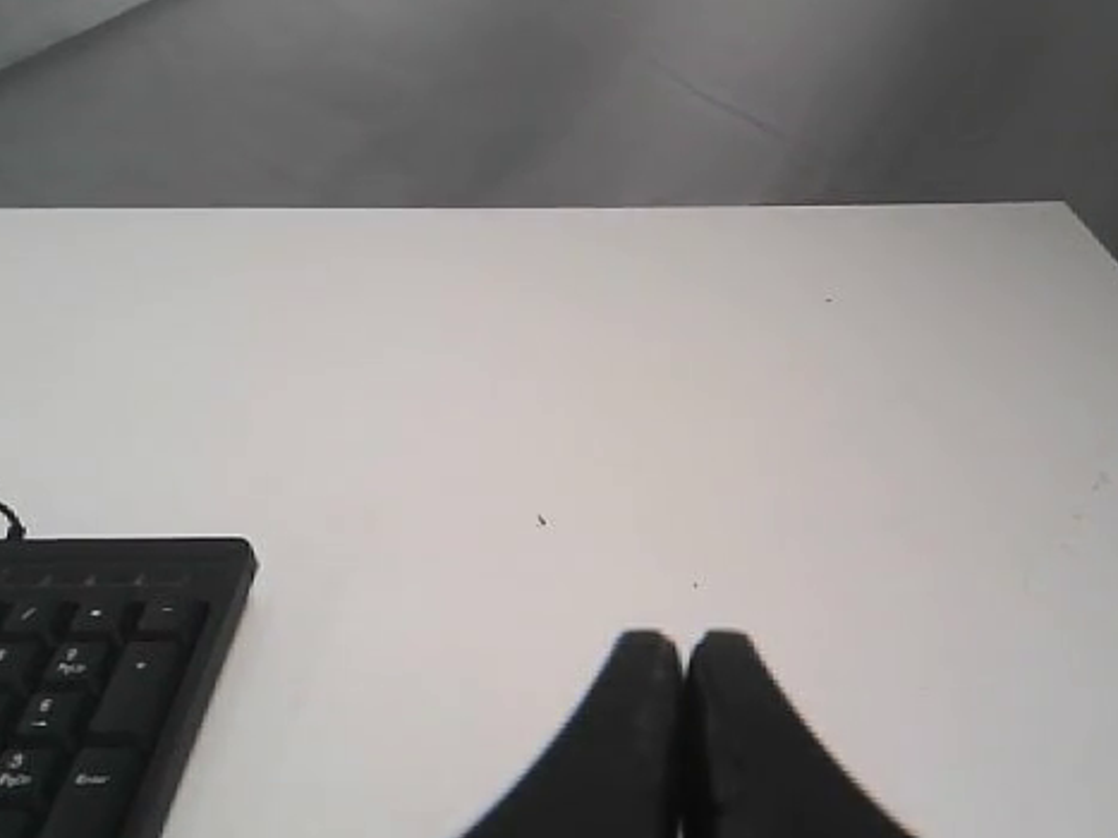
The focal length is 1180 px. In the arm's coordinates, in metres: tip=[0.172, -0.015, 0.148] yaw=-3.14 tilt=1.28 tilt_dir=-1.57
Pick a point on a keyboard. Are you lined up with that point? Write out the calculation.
Keyboard: at (61, 657)
Going straight down, the gripper lands: below the picture
Offset right in the picture ≈ -0.170 m
Offset up in the picture ≈ 0.158 m
Picture right, in the arm's axes = (cos(yaw), sin(yaw)) = (cos(-3.14), sin(-3.14)) = (-1.000, -0.002)
Picture up, in the arm's axes = (-sin(yaw), cos(yaw)) = (0.002, -1.000)
Move = offset right * picture right + offset up * picture up = -0.170 * (-1.000, -0.002) + 0.158 * (0.002, -1.000) = (0.170, -0.158) m
Goal = tip + move = (0.172, -0.015) + (0.170, -0.158) = (0.342, -0.173) m
Distance to move = sqrt(0.170^2 + (-0.158)^2) = 0.232 m
Lined up (within 0.02 m)? 0.232 >= 0.02, so no
